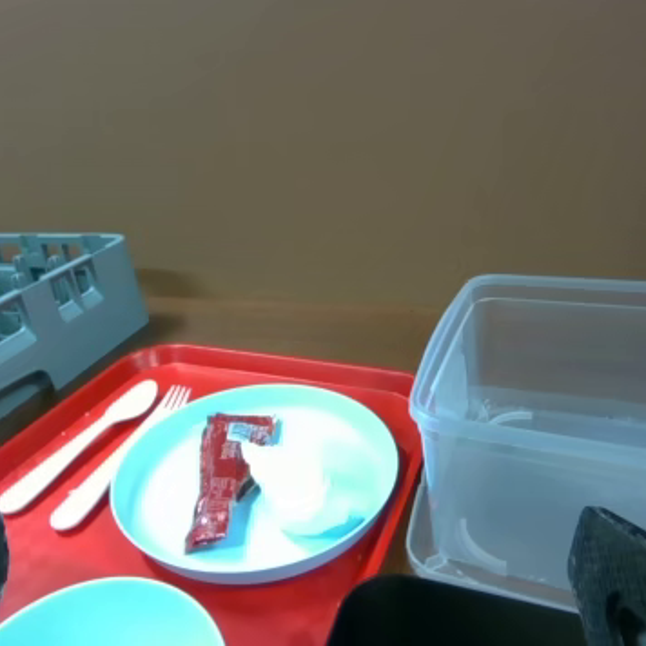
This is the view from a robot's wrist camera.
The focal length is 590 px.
Right or left: which way to slide the gripper toward the white plastic fork at (x=73, y=508)?
=> left
